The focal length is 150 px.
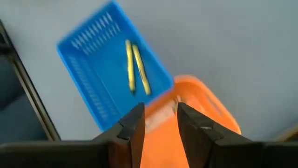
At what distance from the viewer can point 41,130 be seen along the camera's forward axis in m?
0.437

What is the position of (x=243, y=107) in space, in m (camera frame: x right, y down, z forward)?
(0.132, 0.034, 0.210)

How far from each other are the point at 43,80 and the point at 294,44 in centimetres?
41.6

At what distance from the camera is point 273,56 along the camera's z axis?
0.686 feet

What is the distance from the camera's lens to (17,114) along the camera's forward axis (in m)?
0.461

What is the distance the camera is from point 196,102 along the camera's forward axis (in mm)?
219

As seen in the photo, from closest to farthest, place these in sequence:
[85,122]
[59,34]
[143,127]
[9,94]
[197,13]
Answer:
[143,127]
[197,13]
[85,122]
[59,34]
[9,94]

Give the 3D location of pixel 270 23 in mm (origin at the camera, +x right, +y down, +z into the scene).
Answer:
(176, -85, 215)

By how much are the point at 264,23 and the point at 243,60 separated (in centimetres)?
6.1

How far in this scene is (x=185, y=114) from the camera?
0.093 meters

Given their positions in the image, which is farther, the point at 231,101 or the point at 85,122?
the point at 85,122

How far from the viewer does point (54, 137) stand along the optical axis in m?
0.270

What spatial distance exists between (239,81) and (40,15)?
0.398m

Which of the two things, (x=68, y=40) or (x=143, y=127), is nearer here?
(x=143, y=127)

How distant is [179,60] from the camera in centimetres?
23.8

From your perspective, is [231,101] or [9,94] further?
[9,94]

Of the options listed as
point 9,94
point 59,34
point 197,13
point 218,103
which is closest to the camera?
point 218,103

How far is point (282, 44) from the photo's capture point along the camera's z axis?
208 millimetres

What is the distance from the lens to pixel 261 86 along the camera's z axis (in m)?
0.208

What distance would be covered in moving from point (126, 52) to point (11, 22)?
288 millimetres

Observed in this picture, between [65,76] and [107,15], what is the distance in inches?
5.61

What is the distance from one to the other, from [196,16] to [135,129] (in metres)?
0.233

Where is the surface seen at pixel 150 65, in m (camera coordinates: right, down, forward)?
(0.004, -0.030, 0.245)
